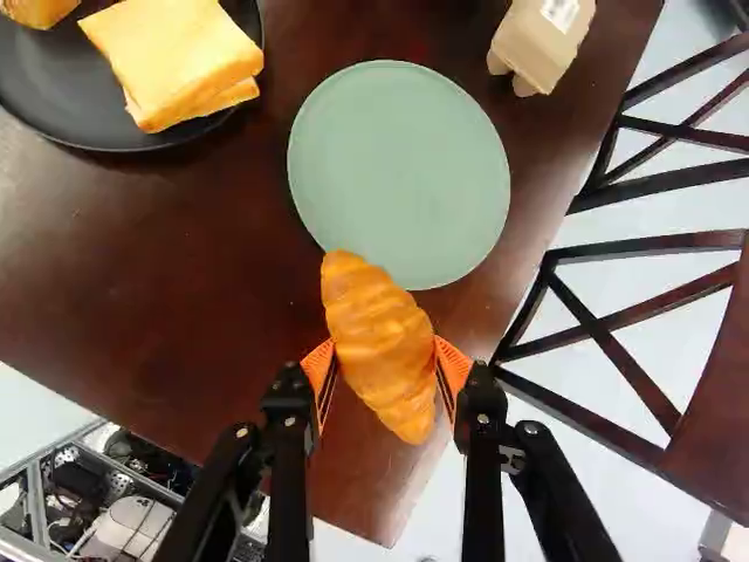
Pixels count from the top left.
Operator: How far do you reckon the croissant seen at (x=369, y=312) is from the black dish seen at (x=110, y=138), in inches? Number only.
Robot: 11.5
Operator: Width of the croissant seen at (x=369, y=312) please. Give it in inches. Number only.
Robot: 2.4
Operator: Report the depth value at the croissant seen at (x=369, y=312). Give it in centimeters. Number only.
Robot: 16.7
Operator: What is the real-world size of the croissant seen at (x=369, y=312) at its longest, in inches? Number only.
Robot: 5.2
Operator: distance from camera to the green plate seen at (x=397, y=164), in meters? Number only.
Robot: 0.315
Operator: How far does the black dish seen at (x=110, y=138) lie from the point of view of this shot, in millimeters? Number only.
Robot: 244
